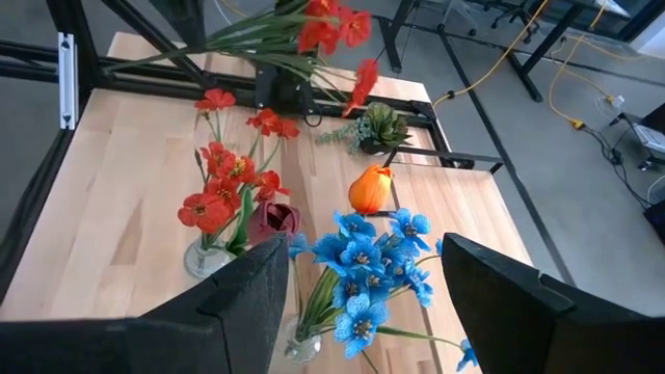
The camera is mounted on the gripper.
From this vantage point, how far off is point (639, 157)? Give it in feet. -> Close to 9.5 feet.
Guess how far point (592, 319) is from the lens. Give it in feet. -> Depth: 0.2 feet.
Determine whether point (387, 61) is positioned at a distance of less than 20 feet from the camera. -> Yes
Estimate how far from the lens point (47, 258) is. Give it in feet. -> 1.5 feet, roughly.
